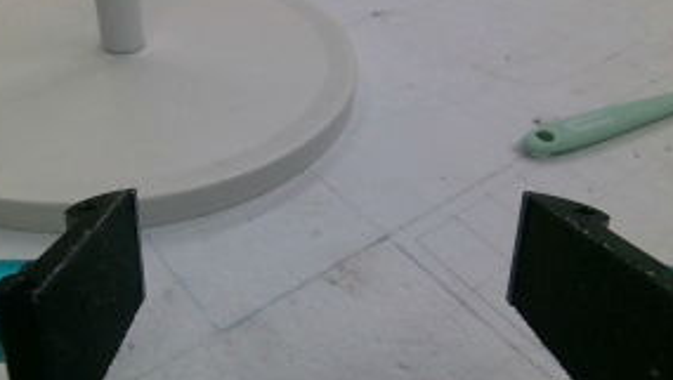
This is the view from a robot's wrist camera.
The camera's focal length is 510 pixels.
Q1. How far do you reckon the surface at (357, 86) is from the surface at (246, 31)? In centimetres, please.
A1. 6.2 cm

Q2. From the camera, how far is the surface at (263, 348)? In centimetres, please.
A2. 13.5 cm

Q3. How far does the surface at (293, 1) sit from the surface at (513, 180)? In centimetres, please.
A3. 15.6 cm

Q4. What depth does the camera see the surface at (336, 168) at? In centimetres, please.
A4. 19.6 cm

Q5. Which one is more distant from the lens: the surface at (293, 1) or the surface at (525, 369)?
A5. the surface at (293, 1)

